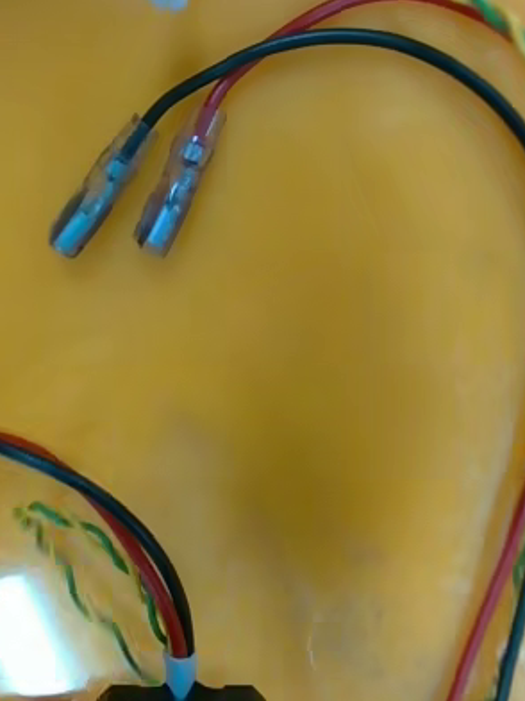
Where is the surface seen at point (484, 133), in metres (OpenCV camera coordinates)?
(0.029, -0.029, 0.097)

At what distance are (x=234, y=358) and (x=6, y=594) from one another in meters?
0.063

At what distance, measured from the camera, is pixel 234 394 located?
0.361 feet

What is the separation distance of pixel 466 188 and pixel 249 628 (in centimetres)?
7.9

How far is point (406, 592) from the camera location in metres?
0.115

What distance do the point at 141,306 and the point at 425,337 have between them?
0.139 feet

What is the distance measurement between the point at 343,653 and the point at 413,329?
0.056 meters

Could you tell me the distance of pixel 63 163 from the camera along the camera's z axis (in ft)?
0.340

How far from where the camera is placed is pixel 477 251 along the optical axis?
10.1 centimetres

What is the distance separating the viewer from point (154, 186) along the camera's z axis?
10.2cm

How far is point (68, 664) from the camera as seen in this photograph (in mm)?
126

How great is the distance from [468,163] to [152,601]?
0.086 metres

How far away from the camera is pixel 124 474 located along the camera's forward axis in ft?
0.379

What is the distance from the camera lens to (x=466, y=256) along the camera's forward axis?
0.333 feet

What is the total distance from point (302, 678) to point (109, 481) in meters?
0.048

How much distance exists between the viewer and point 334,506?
113 millimetres

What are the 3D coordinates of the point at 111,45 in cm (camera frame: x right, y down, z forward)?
(-2.1, -4.3, 9.9)

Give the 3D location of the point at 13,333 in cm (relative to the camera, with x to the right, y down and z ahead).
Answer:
(-4.1, -0.3, 11.1)
